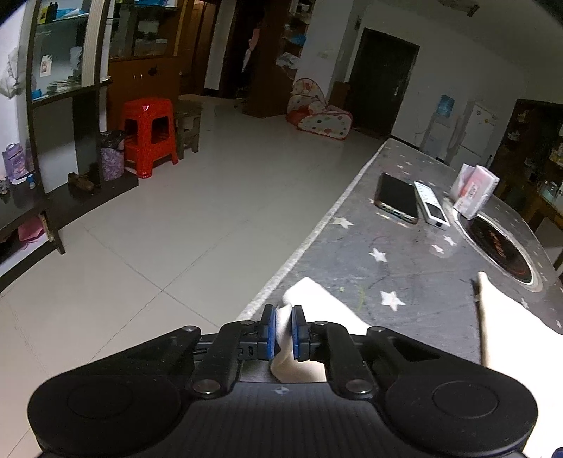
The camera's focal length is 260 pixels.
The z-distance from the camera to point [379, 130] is 4211 millimeters.
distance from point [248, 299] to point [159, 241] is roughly 526 millimeters
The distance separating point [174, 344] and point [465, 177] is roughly 618 millimeters.
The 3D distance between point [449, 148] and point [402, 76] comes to 1529 millimeters.
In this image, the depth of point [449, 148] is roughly 3684 millimeters.
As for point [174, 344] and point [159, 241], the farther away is point [159, 241].
